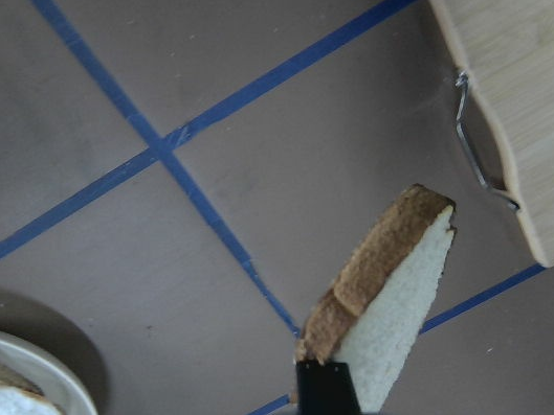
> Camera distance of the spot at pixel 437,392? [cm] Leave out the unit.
43.3
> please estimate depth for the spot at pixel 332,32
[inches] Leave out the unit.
11.4
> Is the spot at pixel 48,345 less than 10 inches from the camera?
No
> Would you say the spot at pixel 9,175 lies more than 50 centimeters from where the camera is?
No
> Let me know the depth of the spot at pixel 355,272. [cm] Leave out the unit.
15.4
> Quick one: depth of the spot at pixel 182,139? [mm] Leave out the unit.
310
